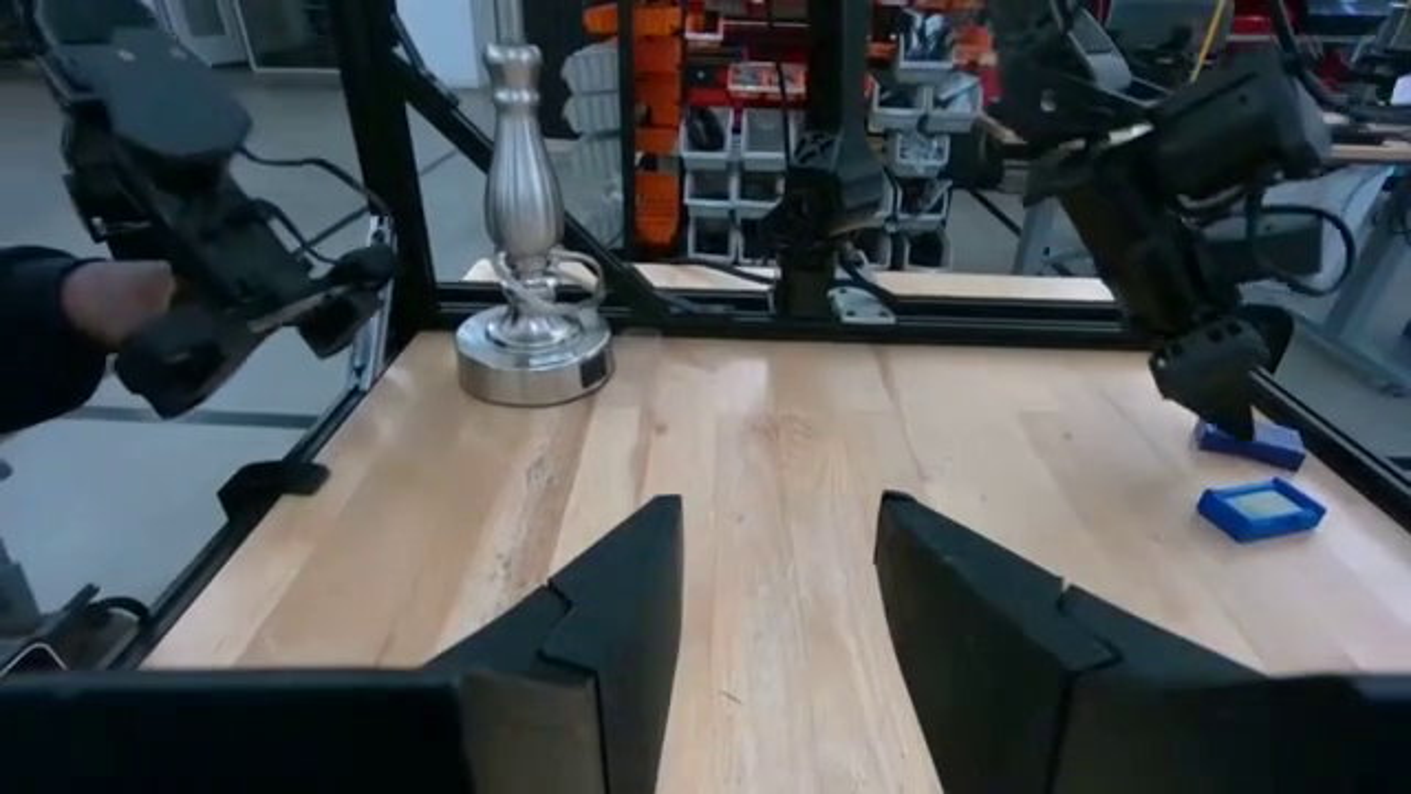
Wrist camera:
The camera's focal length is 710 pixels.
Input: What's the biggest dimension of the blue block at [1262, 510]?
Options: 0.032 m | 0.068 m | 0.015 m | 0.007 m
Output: 0.068 m
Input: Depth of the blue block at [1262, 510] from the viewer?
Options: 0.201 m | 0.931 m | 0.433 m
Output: 0.433 m
